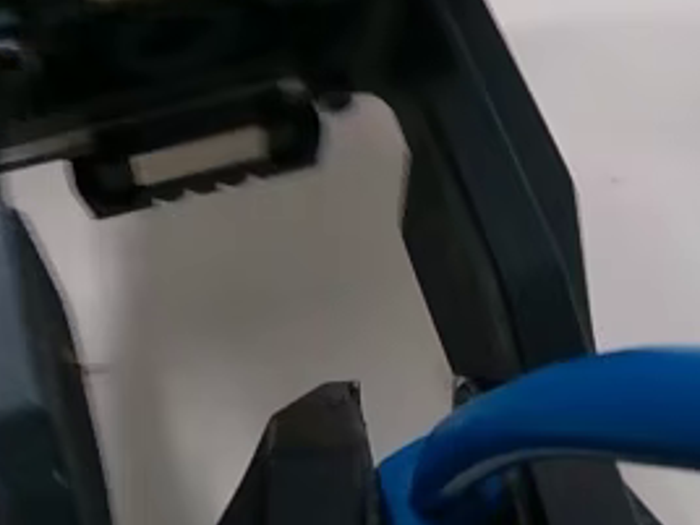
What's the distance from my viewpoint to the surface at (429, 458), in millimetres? 74 mm, roughly.
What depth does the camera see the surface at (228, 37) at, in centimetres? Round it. About 13 cm from the camera.
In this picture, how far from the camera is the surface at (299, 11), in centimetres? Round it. 13 cm or so.
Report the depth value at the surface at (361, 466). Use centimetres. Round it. Its depth is about 8 cm.
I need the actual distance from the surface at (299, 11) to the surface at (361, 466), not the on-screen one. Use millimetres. Close to 71 mm.
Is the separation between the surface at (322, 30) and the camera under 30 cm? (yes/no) Yes
